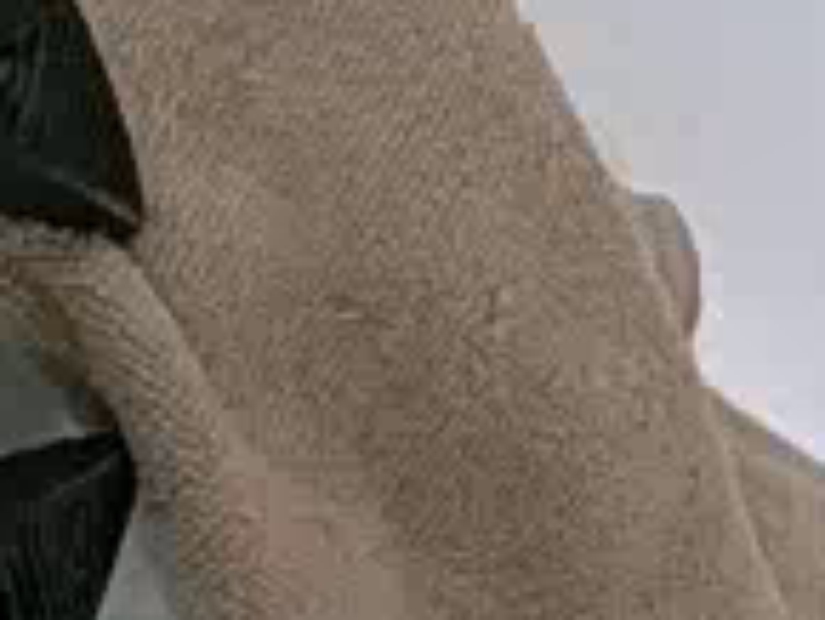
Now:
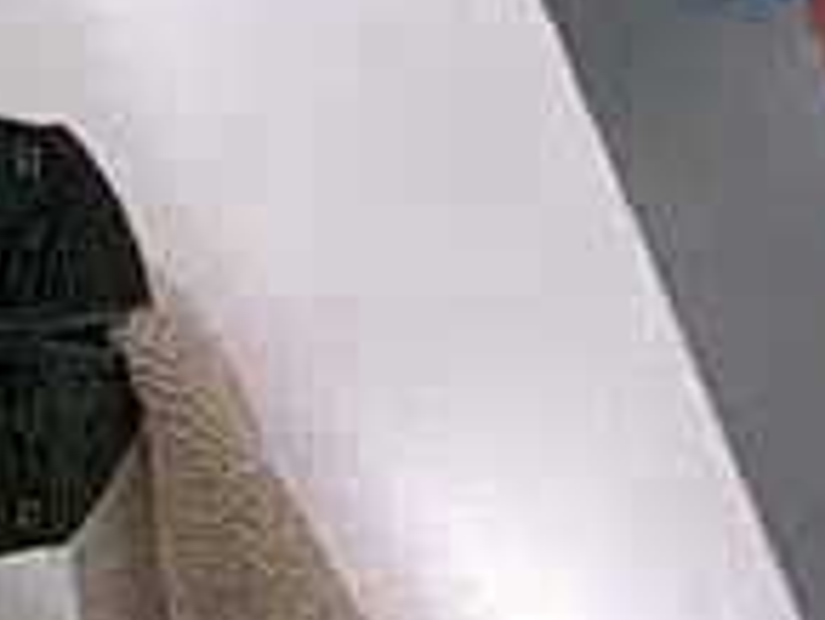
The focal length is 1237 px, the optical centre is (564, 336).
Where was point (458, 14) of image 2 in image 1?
out of view
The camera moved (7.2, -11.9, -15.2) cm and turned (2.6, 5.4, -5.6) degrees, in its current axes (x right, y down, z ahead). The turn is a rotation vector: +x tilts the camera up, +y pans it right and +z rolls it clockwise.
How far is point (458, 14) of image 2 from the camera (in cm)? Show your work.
In image 1: out of view, so can't triangulate
Estimated depth ≈ 49.8 cm
